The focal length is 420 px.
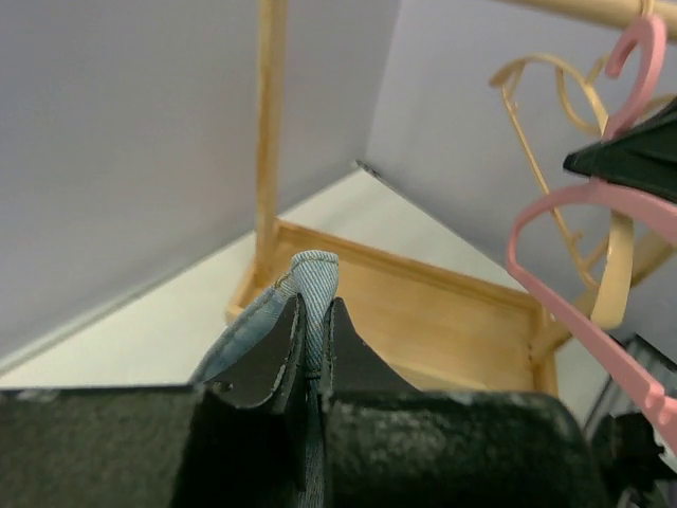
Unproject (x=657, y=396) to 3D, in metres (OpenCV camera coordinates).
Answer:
(0.160, 0.069, 0.205)

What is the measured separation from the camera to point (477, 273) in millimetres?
904

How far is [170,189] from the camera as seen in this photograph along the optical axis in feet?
2.302

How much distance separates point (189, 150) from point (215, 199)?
5.26 inches

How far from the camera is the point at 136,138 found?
23.38 inches

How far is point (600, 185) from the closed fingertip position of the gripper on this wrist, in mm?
270

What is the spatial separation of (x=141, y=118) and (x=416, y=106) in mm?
596

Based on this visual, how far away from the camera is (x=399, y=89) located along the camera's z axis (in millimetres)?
947

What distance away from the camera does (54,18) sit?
43.5 centimetres

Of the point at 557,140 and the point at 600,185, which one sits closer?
the point at 600,185

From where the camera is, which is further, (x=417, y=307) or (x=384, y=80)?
(x=384, y=80)

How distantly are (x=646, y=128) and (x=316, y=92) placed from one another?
25.15 inches

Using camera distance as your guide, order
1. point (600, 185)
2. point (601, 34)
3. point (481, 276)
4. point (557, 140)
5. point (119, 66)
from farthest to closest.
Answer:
1. point (481, 276)
2. point (557, 140)
3. point (601, 34)
4. point (119, 66)
5. point (600, 185)

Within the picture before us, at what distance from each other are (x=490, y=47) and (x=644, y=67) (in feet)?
1.859

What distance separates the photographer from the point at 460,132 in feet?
2.930

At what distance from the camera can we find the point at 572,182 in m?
0.778

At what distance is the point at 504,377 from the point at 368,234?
0.399 m

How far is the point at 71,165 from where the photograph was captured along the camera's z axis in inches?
21.56

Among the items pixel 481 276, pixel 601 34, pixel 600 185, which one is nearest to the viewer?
pixel 600 185

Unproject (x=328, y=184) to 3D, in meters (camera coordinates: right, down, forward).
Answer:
(-0.019, -0.183, 1.031)

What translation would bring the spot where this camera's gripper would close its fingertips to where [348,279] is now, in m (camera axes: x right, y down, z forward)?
(0.029, 0.025, 0.680)

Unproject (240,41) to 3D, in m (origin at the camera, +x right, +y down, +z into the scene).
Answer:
(-0.144, -0.326, 0.621)

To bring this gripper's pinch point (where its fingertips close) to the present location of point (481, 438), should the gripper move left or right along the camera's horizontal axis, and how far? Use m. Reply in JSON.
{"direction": "right", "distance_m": 0.016}

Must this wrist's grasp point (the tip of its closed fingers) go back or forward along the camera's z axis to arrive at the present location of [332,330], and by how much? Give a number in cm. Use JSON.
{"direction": "back", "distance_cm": 4.2}

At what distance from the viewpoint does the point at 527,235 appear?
903 millimetres

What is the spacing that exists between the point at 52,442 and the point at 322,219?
91.2cm
